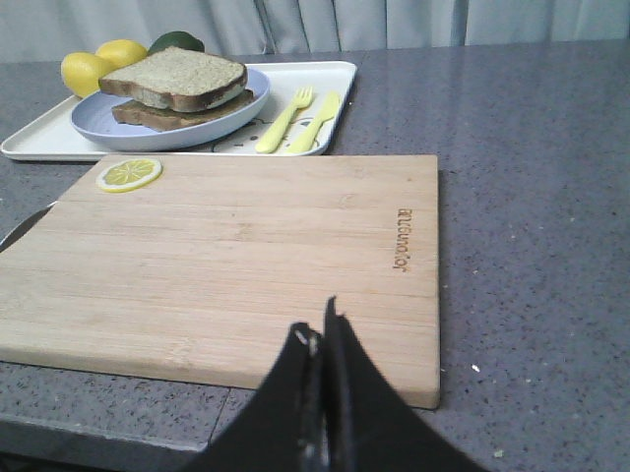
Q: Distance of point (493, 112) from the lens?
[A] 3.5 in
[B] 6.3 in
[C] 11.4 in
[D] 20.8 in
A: D
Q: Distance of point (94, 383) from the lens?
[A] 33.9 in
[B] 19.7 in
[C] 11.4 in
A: C
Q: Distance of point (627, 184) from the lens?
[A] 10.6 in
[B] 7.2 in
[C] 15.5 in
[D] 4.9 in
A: C
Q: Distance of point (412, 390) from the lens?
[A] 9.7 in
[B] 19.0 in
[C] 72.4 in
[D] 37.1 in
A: A
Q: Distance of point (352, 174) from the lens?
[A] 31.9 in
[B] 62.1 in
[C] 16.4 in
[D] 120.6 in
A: C
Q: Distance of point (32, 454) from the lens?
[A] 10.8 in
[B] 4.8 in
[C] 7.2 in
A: A
